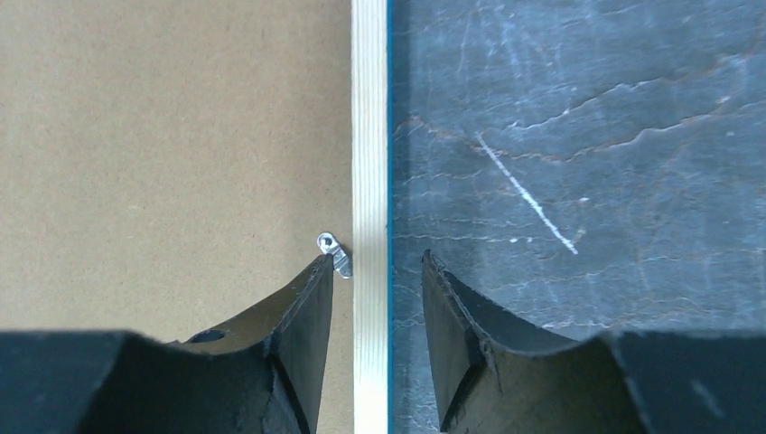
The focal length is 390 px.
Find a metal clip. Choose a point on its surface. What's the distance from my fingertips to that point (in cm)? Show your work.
Where the fingertips would meet: at (376, 262), depth ≈ 15.0 cm
Metal clip: at (328, 244), depth ≈ 18.3 cm
Ahead = object depth − fingertip depth = 18.3 − 15.0 = 3.3 cm
Right of the fingertips ≈ -2.3 cm
Down from the fingertips ≈ -0.5 cm
Straight-line distance = √(ahead² + right² + down²) = √(3.3² + (-2.3)² + (-0.5)²) = 4.1 cm
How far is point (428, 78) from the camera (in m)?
0.173
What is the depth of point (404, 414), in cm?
18.6
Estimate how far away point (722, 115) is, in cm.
16.2
